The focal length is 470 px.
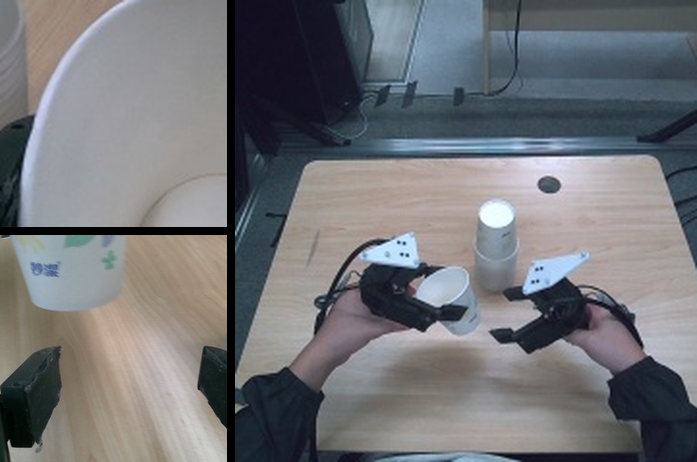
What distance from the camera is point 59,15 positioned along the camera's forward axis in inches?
14.26

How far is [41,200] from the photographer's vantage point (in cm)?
7.5

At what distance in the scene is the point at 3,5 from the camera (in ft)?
0.583

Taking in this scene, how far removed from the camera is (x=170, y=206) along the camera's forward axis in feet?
0.394

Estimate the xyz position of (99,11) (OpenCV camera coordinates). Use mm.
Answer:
(-10, -79, 372)

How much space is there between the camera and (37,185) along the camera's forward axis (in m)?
0.074

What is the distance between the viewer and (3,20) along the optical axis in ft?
0.591

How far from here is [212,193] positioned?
0.116 m

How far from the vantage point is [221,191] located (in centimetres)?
11.5

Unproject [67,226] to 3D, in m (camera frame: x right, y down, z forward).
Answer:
(-0.008, 0.020, 0.082)

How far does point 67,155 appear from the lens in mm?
81

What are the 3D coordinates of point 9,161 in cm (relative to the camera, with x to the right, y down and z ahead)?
(-1.7, 0.8, 8.0)
